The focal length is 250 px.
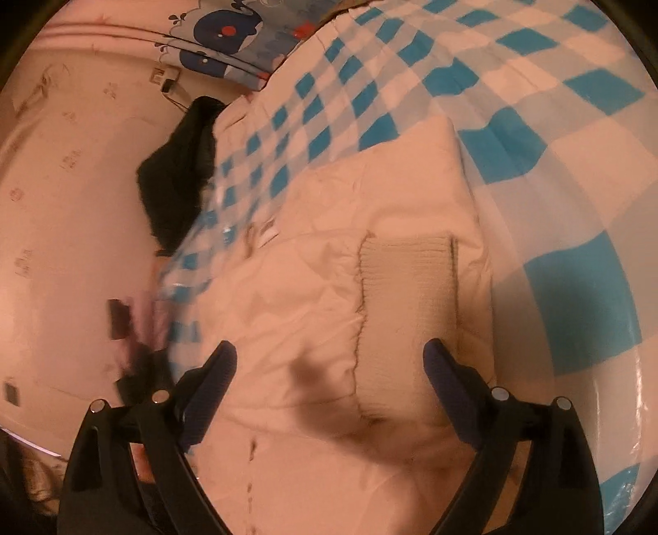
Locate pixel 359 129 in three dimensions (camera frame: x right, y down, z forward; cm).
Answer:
(3.7, -18.7, 28.5)

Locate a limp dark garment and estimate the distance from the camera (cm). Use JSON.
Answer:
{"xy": [180, 164], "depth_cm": 72.5}

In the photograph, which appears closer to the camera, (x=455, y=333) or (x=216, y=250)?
(x=455, y=333)

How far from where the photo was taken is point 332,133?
34.8 centimetres

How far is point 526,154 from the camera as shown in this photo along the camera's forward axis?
10.7 cm

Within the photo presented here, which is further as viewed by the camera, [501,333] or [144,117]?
[144,117]

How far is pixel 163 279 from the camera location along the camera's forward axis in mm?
679

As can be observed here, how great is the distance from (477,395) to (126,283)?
3.564 feet

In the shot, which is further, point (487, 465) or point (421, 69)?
point (421, 69)

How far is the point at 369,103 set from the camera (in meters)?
0.28

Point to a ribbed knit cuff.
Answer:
(406, 304)

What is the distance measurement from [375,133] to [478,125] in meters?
0.14

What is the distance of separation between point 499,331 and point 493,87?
18.8 centimetres

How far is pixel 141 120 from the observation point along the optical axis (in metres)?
0.84

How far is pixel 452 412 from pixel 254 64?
3.302 feet

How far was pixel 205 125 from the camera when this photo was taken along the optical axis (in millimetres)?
699

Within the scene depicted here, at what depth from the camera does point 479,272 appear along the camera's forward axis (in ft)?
0.40

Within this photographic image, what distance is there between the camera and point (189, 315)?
60.4 cm

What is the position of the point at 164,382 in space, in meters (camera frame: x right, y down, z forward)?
(-0.426, 0.272, 0.510)
